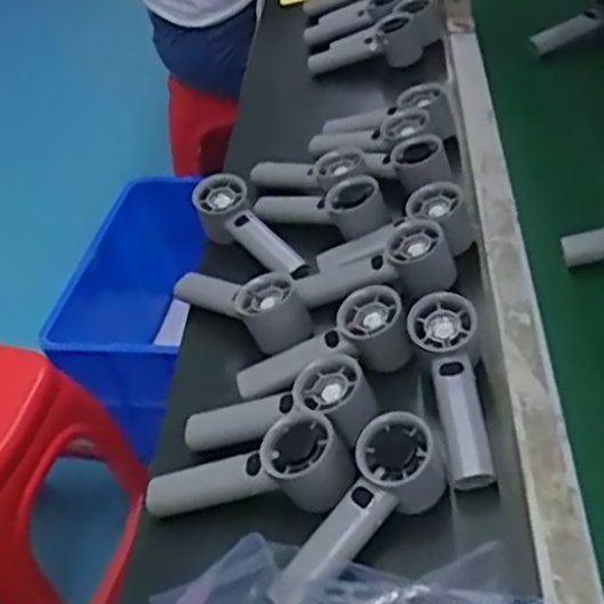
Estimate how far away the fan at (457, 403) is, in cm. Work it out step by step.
Edge pixels: (439, 292), (461, 491)
Physical size ≈ 16.5 cm
Size in the image = sqrt((461 - 439)^2 + (491 - 292)^2) = 200 px
Focal length ≈ 810 px
Depth = focal length * physical size / size in the image = 810 * 16.5 / 200 = 66.8 cm
